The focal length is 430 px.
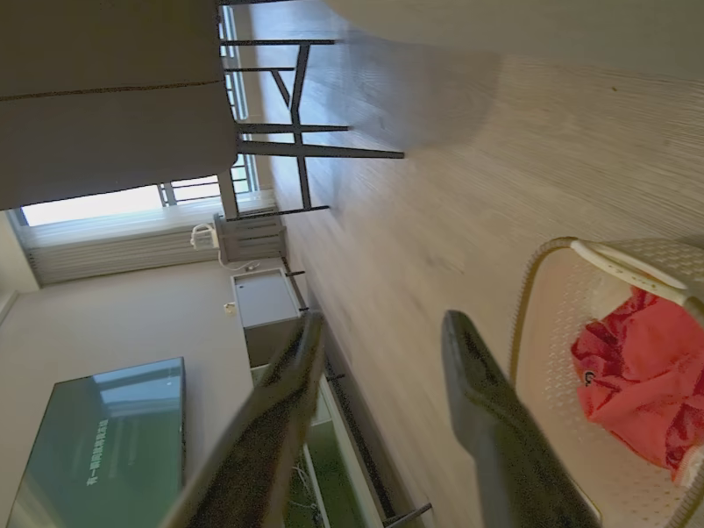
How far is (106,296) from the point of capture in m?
3.382

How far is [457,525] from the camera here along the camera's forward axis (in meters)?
1.234

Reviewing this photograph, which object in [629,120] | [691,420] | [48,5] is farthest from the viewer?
[48,5]

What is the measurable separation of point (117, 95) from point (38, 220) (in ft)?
10.789

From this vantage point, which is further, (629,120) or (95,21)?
(95,21)

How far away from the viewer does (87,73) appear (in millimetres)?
809

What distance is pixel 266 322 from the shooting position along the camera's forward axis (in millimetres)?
2577

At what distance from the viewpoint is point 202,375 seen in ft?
8.664

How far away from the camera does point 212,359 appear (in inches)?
108.72

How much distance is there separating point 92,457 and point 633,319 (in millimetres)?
2546

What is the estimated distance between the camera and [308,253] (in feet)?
9.400

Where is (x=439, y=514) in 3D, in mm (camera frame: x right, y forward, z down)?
(273, 1349, 776)

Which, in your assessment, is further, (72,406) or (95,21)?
(72,406)

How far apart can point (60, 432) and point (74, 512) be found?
523 millimetres

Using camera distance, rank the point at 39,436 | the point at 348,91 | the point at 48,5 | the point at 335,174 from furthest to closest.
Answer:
the point at 39,436
the point at 335,174
the point at 348,91
the point at 48,5

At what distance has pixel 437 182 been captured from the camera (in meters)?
0.976

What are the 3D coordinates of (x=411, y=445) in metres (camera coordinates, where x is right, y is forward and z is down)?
(0.208, 1.512, 0.629)

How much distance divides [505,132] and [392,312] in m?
0.839

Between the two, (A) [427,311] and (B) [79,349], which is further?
(B) [79,349]

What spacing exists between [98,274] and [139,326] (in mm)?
809

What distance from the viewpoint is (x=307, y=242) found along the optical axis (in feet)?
9.088

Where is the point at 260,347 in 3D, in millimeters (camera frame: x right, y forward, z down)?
(-535, 2626, 493)

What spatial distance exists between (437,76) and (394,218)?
0.466m
